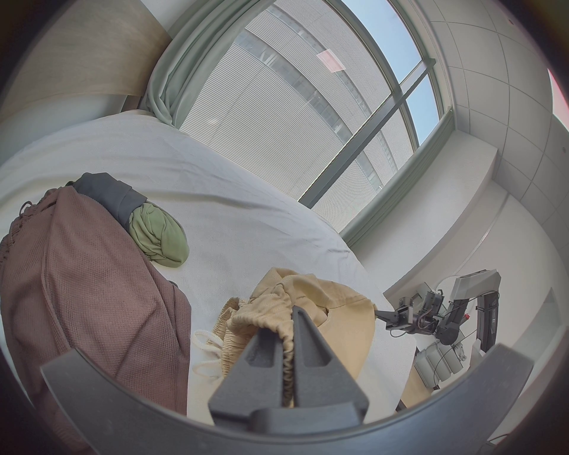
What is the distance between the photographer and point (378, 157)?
1473 mm

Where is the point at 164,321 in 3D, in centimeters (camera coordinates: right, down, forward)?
(-15.3, 12.0, 14.6)

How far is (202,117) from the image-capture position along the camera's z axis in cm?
84.2

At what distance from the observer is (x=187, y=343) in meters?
0.157

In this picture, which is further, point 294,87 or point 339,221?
point 339,221

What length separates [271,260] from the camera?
44.0cm

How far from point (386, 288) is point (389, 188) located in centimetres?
127.1

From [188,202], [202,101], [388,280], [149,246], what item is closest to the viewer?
[149,246]

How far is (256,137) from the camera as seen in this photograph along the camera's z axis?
42.62 inches

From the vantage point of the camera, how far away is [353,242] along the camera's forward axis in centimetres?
200.4

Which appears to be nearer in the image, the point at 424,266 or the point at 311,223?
the point at 311,223

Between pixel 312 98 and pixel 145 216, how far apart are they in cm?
137.5

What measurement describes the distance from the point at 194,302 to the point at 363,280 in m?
0.990

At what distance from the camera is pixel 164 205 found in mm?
302

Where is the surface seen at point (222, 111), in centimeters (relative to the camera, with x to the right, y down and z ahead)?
(-43.3, -81.1, 86.8)

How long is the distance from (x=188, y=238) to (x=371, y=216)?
6.641 ft

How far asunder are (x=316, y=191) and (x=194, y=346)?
59.25 inches

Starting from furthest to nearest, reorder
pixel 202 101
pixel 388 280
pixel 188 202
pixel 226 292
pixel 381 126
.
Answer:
pixel 388 280 > pixel 381 126 > pixel 202 101 > pixel 188 202 > pixel 226 292

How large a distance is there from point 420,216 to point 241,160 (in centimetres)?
219.1

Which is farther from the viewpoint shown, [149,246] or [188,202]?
[188,202]

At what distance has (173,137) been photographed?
24.53 inches

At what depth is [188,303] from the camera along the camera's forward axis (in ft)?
0.664

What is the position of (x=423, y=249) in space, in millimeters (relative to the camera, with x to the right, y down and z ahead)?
(1703, 271, 1466)
